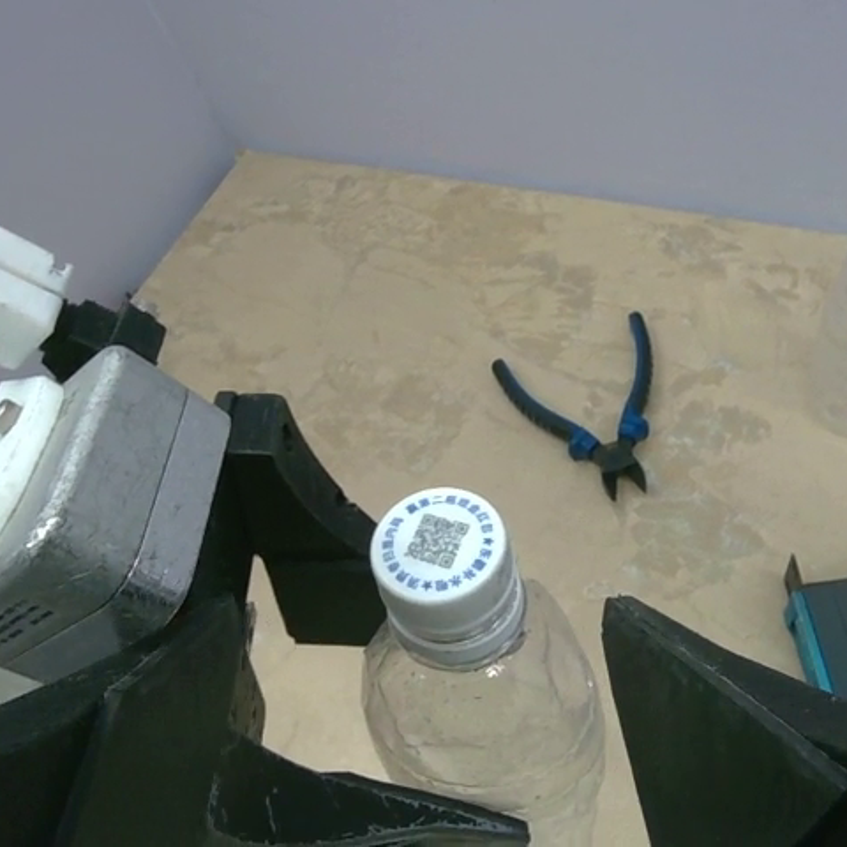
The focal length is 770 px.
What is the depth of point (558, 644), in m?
0.186
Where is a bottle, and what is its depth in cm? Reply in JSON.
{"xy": [477, 678], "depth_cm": 17.5}
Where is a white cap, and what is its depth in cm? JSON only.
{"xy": [442, 547], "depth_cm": 15.8}
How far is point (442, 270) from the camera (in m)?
0.671
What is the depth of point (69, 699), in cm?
8.9
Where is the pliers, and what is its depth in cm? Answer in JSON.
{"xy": [613, 457], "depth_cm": 51.5}
